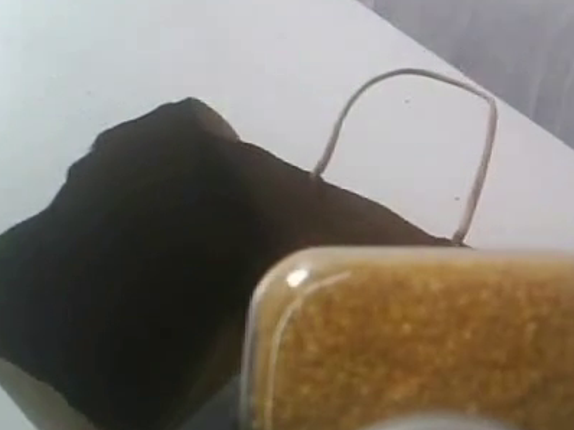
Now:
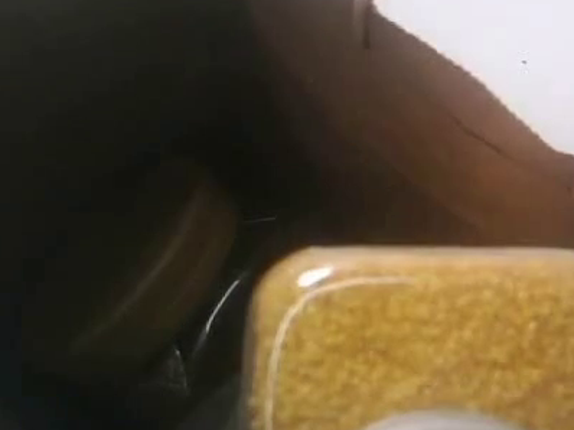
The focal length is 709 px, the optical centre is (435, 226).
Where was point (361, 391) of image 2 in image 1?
moved
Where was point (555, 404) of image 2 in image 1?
moved
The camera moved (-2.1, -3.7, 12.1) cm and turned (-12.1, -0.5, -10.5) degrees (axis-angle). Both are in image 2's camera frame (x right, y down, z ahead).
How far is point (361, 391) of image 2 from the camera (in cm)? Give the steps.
Same point in image 1: it moved, so can't triangulate
Depth ≈ 8.8 cm
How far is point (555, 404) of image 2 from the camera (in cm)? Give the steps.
Same point in image 1: it moved, so can't triangulate
Depth ≈ 8.9 cm
